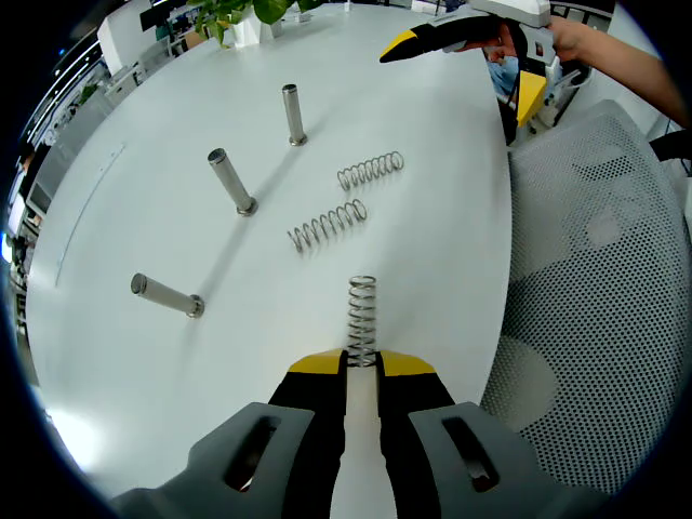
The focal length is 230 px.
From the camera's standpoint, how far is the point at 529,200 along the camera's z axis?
17.4cm

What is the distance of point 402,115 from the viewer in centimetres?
20.9

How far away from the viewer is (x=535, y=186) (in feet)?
0.552

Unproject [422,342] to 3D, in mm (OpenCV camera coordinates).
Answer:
(40, 54, 127)

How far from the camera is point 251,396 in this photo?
10.9 centimetres

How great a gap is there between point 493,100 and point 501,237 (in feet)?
0.899

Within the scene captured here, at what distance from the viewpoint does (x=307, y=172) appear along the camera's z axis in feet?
0.564

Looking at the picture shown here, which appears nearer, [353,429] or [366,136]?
[353,429]

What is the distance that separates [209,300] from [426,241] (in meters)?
0.155

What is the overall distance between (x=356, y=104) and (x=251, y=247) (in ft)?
0.613

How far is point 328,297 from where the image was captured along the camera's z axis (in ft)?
0.445

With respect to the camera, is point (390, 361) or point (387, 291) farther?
point (387, 291)

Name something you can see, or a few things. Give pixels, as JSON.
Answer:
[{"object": "grey mesh chair", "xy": [606, 270]}]

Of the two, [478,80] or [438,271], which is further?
[478,80]

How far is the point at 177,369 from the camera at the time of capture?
0.357 ft

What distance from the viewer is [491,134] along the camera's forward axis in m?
0.211

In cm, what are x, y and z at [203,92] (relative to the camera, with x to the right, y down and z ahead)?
(-25.3, -26.7, 24.5)

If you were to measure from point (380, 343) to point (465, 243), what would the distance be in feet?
0.304
